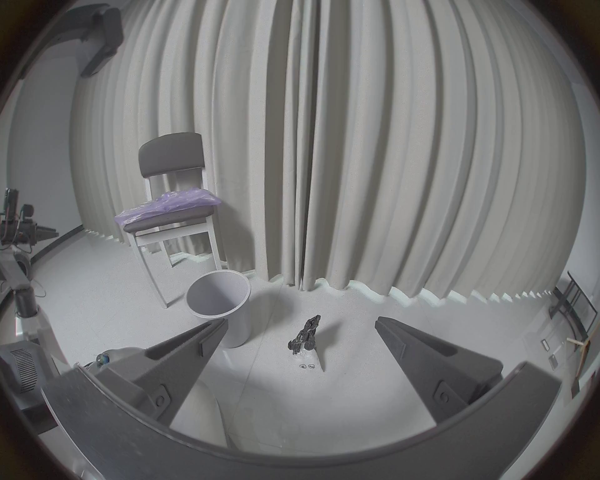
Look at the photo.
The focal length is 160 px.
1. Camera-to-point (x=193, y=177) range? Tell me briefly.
Its depth is about 82 centimetres.
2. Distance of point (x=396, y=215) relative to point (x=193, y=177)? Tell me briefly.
Around 109 centimetres.
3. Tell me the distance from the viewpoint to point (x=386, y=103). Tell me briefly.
44 centimetres, roughly.
